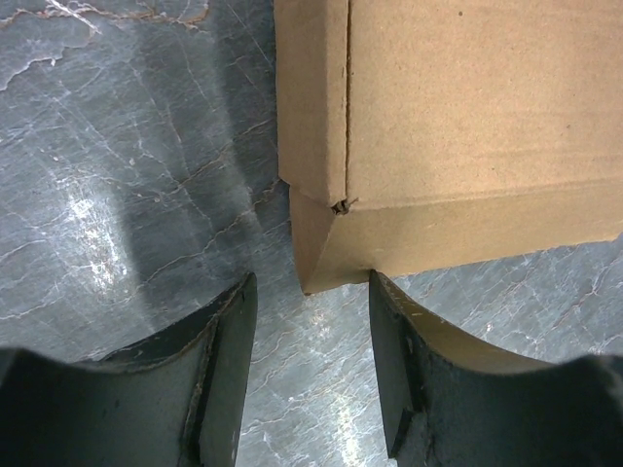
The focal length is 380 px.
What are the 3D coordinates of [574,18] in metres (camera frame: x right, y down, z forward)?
(0.078, -0.066, 0.115)

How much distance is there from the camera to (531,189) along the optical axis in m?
0.127

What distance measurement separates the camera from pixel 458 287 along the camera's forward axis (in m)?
0.193

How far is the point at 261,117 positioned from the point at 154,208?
5.1cm

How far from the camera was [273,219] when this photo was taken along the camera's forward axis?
15.1 cm

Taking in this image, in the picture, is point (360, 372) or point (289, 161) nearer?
point (289, 161)

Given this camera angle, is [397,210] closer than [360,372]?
Yes

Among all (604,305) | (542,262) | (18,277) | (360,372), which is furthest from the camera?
(604,305)

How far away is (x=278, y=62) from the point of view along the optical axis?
128 millimetres

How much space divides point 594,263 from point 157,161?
0.813 ft

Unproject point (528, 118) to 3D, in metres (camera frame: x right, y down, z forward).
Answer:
(0.066, -0.036, 0.118)

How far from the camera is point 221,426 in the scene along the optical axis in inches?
3.64

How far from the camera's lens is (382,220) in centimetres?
11.4

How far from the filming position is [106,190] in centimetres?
12.8

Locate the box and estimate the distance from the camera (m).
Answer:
(467, 117), 0.110 m

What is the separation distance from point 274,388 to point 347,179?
0.351 ft

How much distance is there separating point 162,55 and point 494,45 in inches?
4.08

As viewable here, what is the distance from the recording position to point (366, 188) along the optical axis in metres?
0.104
